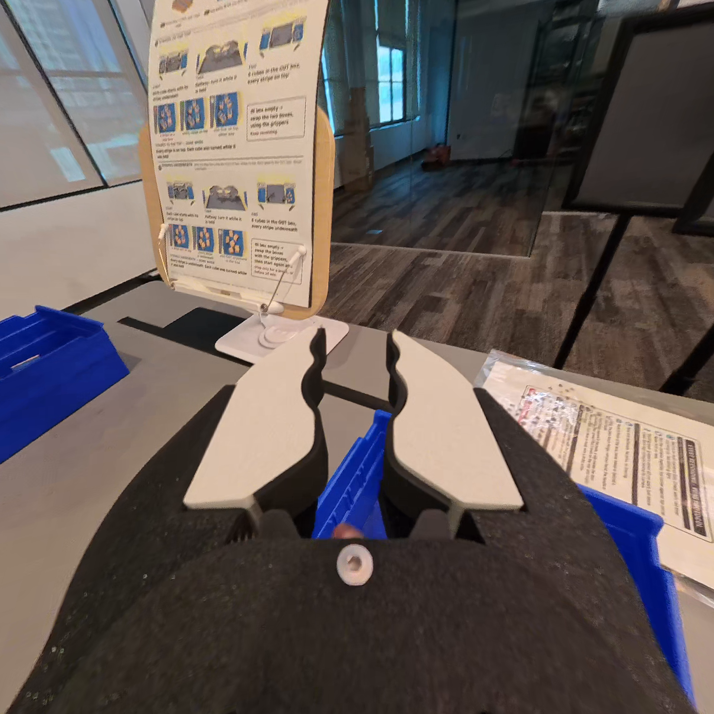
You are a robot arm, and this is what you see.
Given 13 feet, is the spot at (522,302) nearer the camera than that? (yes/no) Yes.
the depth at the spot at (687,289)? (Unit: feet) 6.0
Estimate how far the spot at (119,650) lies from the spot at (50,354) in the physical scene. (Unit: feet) 1.8
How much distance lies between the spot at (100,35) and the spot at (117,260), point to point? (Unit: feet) 5.4
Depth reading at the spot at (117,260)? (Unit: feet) 8.7
